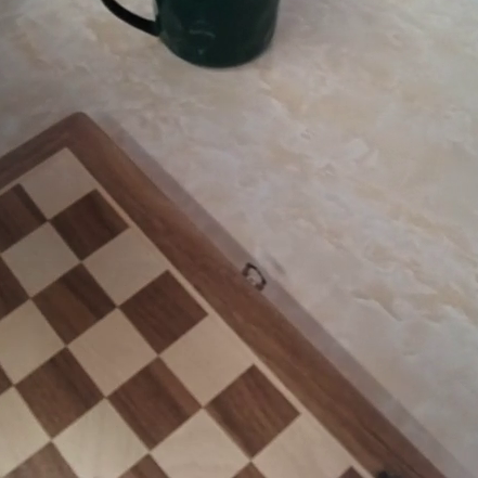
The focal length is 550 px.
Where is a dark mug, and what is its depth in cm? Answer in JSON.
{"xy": [216, 5], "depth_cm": 31.5}
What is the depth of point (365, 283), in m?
0.290
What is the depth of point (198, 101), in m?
0.350
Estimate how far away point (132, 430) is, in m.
0.225
